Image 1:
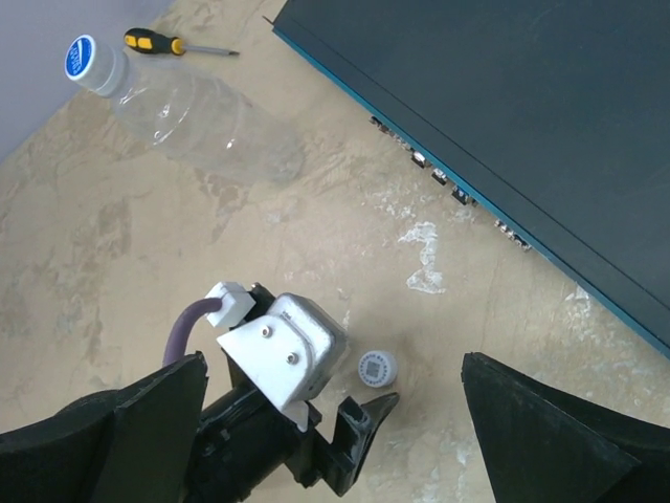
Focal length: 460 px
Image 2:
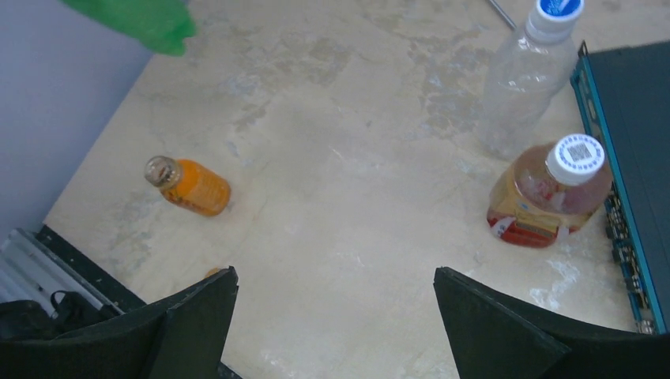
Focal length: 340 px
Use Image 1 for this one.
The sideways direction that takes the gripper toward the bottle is left.
